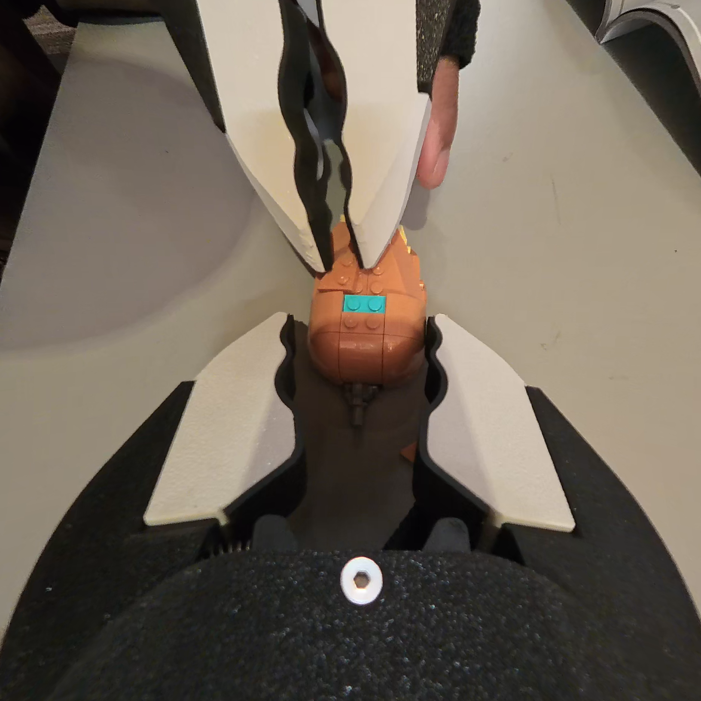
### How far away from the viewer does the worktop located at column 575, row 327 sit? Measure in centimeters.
14.7

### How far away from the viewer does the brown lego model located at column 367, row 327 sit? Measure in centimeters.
12.6

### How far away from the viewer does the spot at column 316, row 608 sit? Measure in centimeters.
4.9

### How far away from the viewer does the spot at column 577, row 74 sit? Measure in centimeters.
17.6

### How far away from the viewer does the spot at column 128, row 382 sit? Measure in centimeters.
17.0

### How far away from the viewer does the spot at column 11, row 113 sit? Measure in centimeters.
20.0

